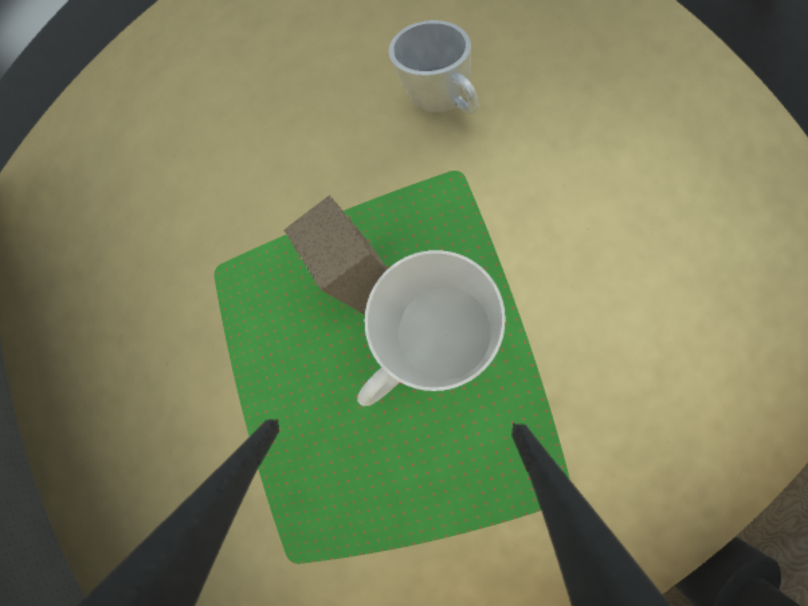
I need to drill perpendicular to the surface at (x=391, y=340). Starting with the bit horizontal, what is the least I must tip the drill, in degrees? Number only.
5

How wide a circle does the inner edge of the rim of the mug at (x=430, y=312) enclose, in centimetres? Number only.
9

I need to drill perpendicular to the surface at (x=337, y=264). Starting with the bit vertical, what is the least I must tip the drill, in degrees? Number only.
0

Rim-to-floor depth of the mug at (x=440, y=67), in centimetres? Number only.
6

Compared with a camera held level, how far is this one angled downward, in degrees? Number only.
75

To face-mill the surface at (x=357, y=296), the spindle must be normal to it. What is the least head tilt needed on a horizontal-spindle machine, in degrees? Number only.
0

